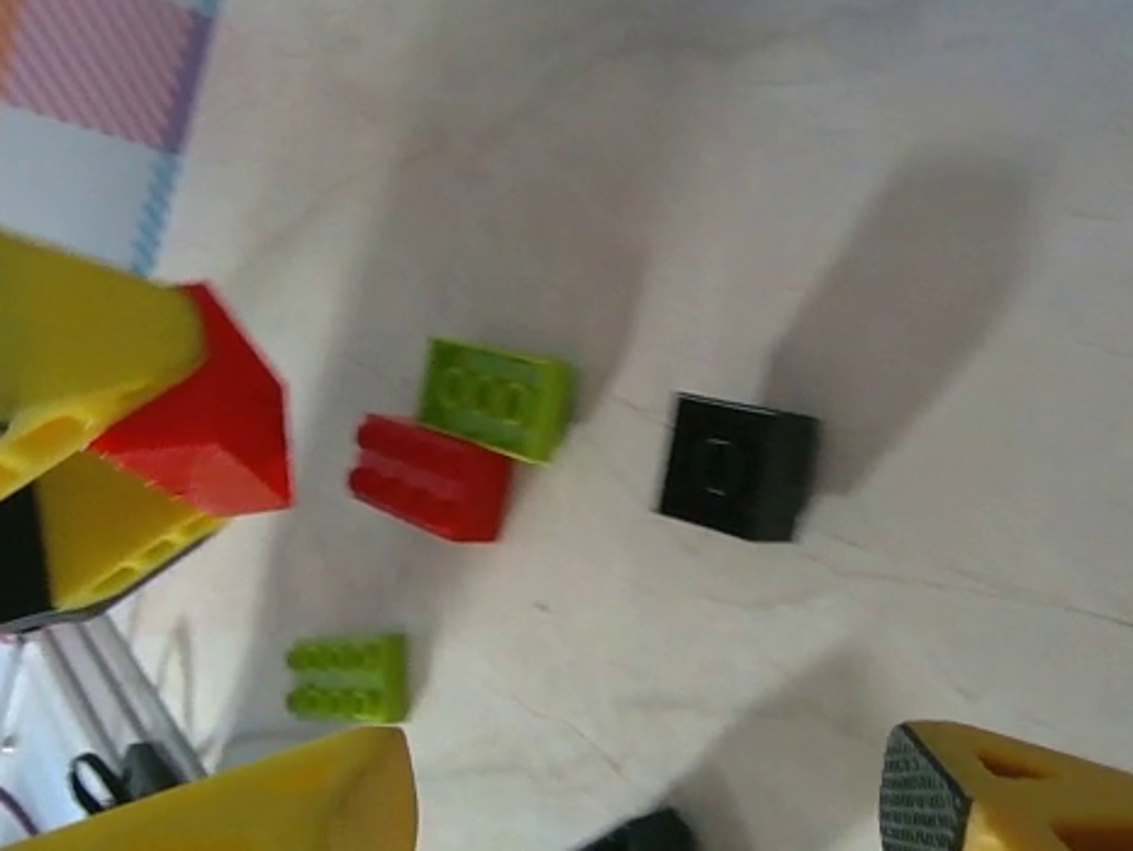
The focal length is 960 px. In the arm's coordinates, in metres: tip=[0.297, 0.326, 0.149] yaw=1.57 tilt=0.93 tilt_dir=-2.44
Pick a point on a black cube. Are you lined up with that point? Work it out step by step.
Black cube: at (739, 462)
Going straight down, the gripper lands at: (1087, 687)
Offset right in the image ≈ -0.067 m
Offset up in the image ≈ 0.051 m
Image right, in the arm's axes = (cos(yaw), sin(yaw)) = (cos(1.57), sin(1.57)) = (0.001, 1.000)
Image up, in the arm's axes = (-sin(yaw), cos(yaw)) = (-1.000, 0.001)
Move = offset right × image right + offset up × image up = -0.067 × (0.001, 1.000) + 0.051 × (-1.000, 0.001) = (-0.051, -0.067) m
New position = tip + move = (0.297, 0.326) + (-0.051, -0.067) = (0.246, 0.259) m
Distance to move = √((-0.051)² + (-0.067)²) = 0.084 m
Lined up (within 0.02 m)? 0.084 ≥ 0.02, so no
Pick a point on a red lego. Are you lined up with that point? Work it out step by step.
Red lego: at (420, 474)
Going straight down, the gripper lands at: (1087, 687)
Offset right in the image ≈ -0.198 m
Offset up in the image ≈ 0.062 m
Image right, in the arm's axes = (cos(yaw), sin(yaw)) = (cos(1.57), sin(1.57)) = (0.001, 1.000)
Image up, in the arm's axes = (-sin(yaw), cos(yaw)) = (-1.000, 0.001)
Move = offset right × image right + offset up × image up = -0.198 × (0.001, 1.000) + 0.062 × (-1.000, 0.001) = (-0.062, -0.198) m
New position = tip + move = (0.297, 0.326) + (-0.062, -0.198) = (0.235, 0.128) m
Distance to move = √((-0.062)² + (-0.198)²) = 0.207 m
Lined up (within 0.02 m)? 0.207 ≥ 0.02, so no
